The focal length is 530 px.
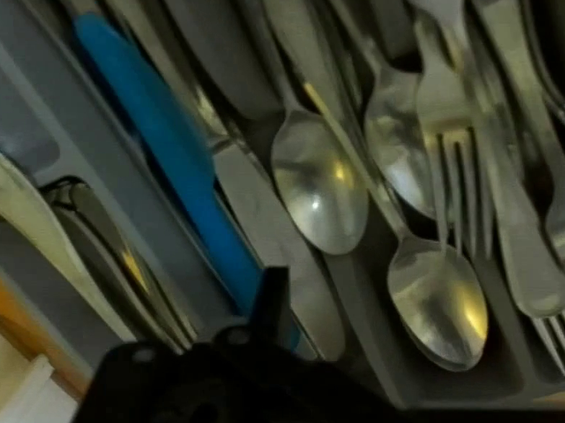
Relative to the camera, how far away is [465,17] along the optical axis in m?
0.180

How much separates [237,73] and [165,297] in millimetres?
103

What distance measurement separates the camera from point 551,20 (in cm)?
18.0

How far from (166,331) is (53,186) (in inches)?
3.26

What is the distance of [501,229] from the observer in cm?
20.4

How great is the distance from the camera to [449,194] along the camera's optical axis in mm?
209

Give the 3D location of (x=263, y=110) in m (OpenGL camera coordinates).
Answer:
(-0.008, 0.041, -0.220)

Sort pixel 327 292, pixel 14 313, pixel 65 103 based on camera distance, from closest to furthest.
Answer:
pixel 65 103 → pixel 327 292 → pixel 14 313

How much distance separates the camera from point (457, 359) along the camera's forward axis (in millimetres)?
244

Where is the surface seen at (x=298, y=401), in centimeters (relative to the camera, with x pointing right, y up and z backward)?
(0.3, -3.2, -8.7)

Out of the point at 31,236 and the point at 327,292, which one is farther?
the point at 327,292

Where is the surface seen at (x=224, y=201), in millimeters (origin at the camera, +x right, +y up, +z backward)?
(-25, 4, -235)

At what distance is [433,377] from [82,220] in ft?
0.596

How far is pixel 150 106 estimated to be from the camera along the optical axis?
21.3 cm

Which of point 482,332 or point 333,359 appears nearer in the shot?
point 482,332

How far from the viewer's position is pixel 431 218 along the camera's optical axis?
0.220 metres

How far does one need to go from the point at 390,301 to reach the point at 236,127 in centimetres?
11.1

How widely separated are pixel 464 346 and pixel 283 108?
5.39 inches

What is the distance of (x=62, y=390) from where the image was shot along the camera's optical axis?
1683 mm

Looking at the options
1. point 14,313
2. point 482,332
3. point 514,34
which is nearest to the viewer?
point 514,34

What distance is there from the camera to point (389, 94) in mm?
210

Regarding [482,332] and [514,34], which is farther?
[482,332]

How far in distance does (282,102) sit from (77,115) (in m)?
0.080
